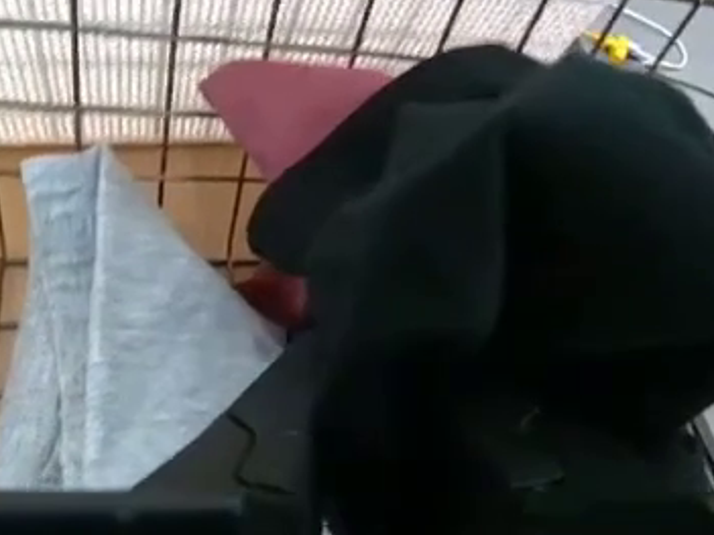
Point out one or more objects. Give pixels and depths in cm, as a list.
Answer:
- black cloth (552,261): 8.3 cm
- grey cloth (114,352): 17.0 cm

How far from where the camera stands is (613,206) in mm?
80

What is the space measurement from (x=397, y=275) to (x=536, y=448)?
2.5 cm

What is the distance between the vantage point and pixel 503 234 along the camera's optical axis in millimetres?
82

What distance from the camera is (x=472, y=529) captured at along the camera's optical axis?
2.79 inches

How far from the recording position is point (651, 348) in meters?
0.082

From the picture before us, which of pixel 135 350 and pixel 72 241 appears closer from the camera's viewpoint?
pixel 135 350

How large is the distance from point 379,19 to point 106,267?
0.115m

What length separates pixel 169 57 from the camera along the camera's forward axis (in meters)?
0.196

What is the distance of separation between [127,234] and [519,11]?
0.147 meters

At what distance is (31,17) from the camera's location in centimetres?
17.8

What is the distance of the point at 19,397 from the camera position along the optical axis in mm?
178

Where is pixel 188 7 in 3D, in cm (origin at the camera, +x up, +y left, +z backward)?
(7.8, 5.0, -18.9)

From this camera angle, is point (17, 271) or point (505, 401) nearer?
point (505, 401)

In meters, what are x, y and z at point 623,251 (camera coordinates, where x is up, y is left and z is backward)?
(0.002, -0.031, -0.081)

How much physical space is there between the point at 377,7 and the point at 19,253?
15.8 cm

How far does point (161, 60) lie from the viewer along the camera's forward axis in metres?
0.201

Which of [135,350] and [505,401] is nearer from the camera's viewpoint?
[505,401]
